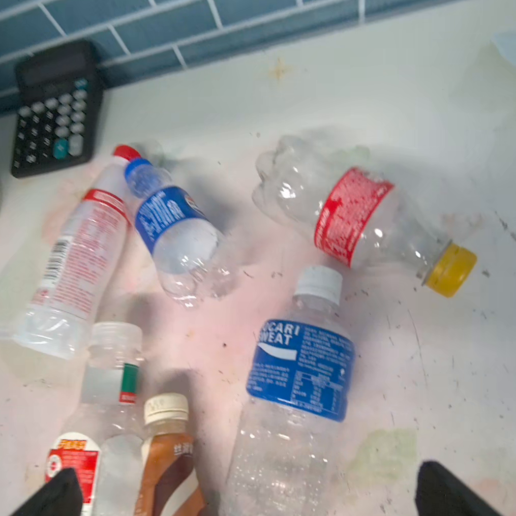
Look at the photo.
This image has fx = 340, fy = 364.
**Question:** If the arms must not cross, with one working from the image's left and the other from its right, which object goes to the right arm, the blue-labelled bottle seen at (183, 241) or the Pocari Sweat bottle seen at (282, 463)? Return JSON.
**Answer:** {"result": "the Pocari Sweat bottle"}

**Question:** Does a tool sliding straight from the blue-labelled bottle seen at (183, 241) to the Pocari Sweat bottle seen at (282, 463) move toward the image's right edge? Return JSON.
**Answer:** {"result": "yes"}

**Question:** Sweeping a ruler's edge bottom-to-top across the picture, which object does it meet first, the Pocari Sweat bottle seen at (282, 463) or the blue-labelled bottle seen at (183, 241)? Return JSON.
**Answer:** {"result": "the Pocari Sweat bottle"}

